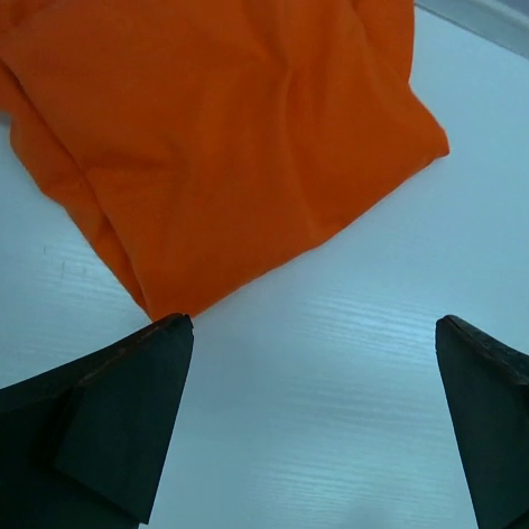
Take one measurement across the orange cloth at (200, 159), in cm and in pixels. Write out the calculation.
True size ≈ 24.7 cm
Edge pixels: (21, 159), (433, 159)
Size in the image = 433 − 21 = 412 px
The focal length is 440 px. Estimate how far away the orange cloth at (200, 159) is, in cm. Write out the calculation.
Depth = focal length × true size ÷ size in the image = 440 × 24.7 ÷ 412 = 26.4 cm
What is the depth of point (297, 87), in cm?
26.8
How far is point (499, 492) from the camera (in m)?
0.10
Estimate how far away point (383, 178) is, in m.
0.29
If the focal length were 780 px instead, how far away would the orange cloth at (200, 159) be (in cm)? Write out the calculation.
Depth = focal length × true size ÷ size in the image = 780 × 24.7 ÷ 412 = 46.8 cm
